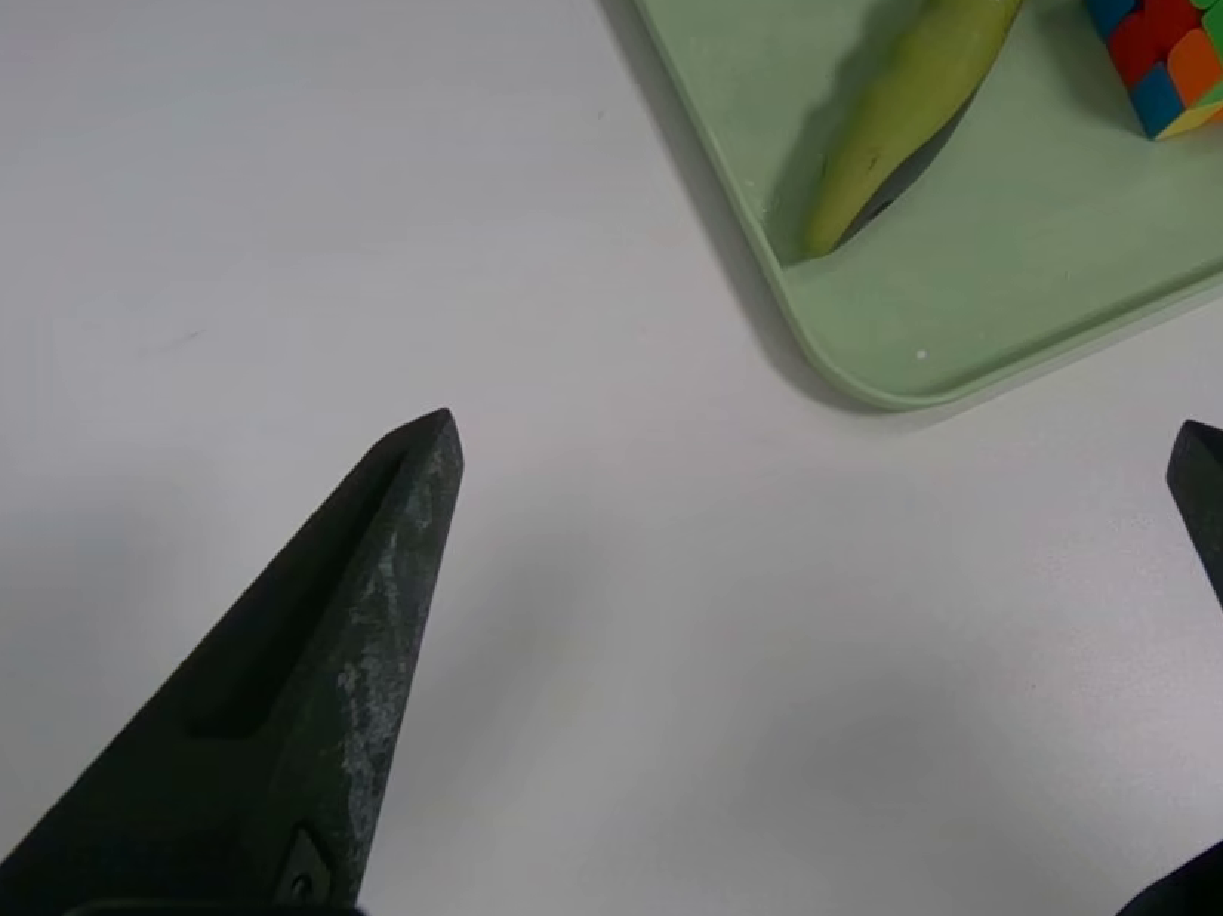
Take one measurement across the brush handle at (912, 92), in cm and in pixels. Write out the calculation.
Real size ≈ 2.5 cm
Edges: (879, 71), (956, 121)
Size in pixels = sqrt((956 - 879)^2 + (121 - 71)^2) = 92 px
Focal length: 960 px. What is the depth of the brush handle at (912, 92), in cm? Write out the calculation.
Depth = focal length * real size / size in pixels = 960 * 2.5 / 92 = 26.1 cm
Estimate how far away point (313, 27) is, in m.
0.263
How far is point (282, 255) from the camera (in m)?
0.250
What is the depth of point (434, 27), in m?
0.269
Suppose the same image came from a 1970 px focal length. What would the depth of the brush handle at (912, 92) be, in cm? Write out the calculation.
Depth = focal length * real size / size in pixels = 1970 * 2.5 / 92 = 53.5 cm
